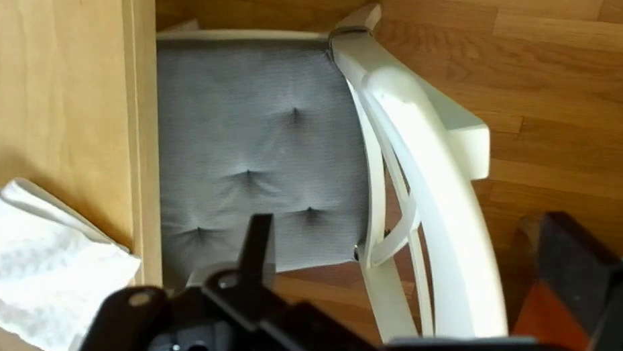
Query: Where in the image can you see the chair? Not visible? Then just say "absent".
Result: (450, 206)
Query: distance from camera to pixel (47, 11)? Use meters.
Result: 0.431 m
